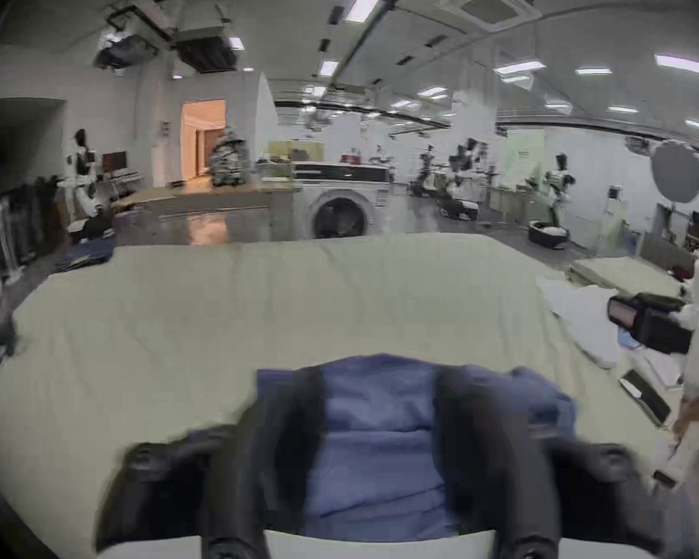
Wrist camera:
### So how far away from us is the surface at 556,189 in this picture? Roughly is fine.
Close to 265 cm.

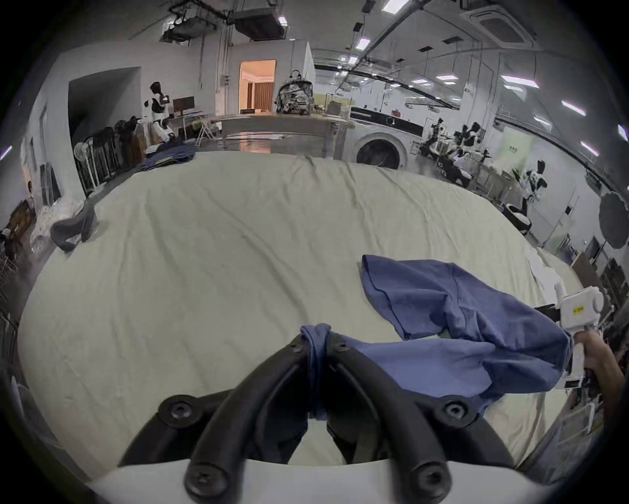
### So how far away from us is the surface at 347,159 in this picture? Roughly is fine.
Close to 128 cm.

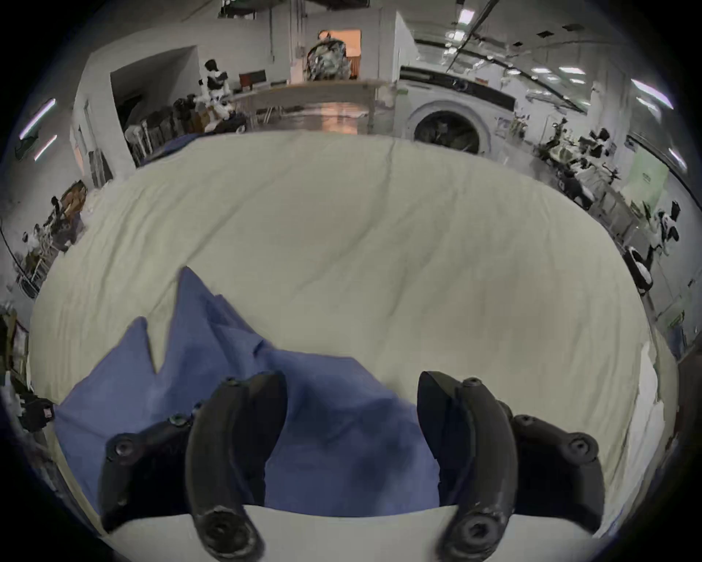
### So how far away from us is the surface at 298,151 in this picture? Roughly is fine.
Close to 40 cm.

